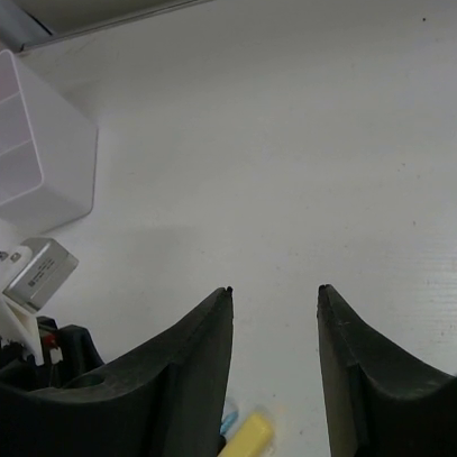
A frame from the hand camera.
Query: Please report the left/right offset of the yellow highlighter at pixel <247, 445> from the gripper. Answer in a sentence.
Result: The arm's lateral step to align the jaws with the yellow highlighter at pixel <247, 445> is 2.7 cm to the left.
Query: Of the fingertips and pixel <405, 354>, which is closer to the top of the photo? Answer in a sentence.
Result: The fingertips are closer to the top edge than pixel <405, 354>.
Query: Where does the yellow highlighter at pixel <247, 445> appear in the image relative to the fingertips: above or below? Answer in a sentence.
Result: The yellow highlighter at pixel <247, 445> appears below the fingertips in the image.
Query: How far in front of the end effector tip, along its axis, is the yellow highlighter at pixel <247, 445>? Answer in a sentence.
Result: In the gripper's forward direction, the gap from the tips to the yellow highlighter at pixel <247, 445> measures 1.3 cm.
